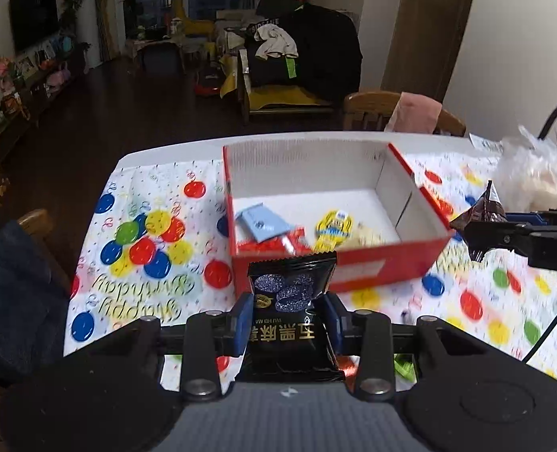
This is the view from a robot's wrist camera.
<question>Does this frame include the yellow packet?</question>
<answer>yes</answer>
<question>Find a black snack packet. Give the pixel, then the depth in inches. It may not be in the frame, in which case answer "NOT_FOUND".</question>
<answer>(290, 313), 6 inches</answer>
<question>Depth to the balloon tablecloth located at (140, 249), please. [inches]
It may not be in the frame, in which case answer "NOT_FOUND".</question>
<answer>17 inches</answer>
<question>Find the light-blue packet. Give the pixel, then the depth in inches. It may not be in the frame, in which case answer "NOT_FOUND".</question>
<answer>(262, 223), 17 inches</answer>
